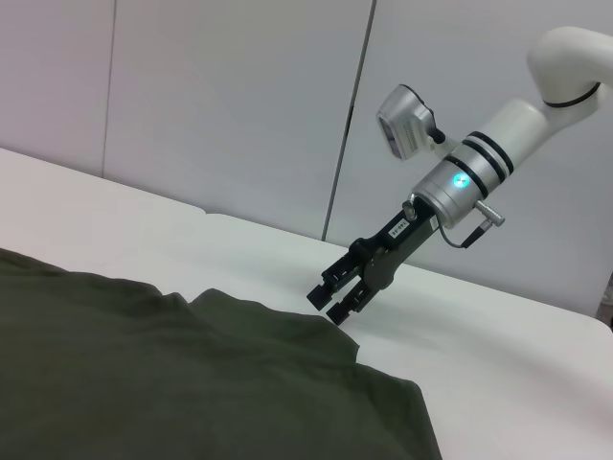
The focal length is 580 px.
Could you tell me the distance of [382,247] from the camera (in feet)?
1.792

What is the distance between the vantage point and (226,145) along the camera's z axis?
2.803 ft

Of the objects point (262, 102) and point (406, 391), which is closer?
point (406, 391)

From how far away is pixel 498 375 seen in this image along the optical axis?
580 mm

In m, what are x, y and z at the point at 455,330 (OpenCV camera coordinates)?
(0.175, 0.108, 0.659)

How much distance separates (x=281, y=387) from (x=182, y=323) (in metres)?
0.120

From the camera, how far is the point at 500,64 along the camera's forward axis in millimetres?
720

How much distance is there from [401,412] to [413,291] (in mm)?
280

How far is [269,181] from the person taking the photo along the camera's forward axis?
85.0 centimetres

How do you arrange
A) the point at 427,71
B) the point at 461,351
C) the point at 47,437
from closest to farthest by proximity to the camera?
the point at 47,437, the point at 461,351, the point at 427,71

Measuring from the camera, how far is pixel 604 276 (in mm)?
763

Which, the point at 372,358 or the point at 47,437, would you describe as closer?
the point at 47,437

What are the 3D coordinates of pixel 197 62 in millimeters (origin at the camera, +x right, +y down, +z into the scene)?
(-145, -243, 832)

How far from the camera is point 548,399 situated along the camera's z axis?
1.825ft

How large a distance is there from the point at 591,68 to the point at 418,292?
35.3 centimetres

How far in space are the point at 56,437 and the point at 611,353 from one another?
1.949 ft

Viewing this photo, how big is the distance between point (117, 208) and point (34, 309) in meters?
0.303

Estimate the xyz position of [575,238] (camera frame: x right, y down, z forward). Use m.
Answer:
(0.353, 0.006, 0.756)

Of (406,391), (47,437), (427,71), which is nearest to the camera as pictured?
(47,437)

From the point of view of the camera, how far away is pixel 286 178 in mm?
841

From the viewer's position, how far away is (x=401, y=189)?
0.797 m

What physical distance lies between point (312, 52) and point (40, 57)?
1.417 feet

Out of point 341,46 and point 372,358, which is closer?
point 372,358
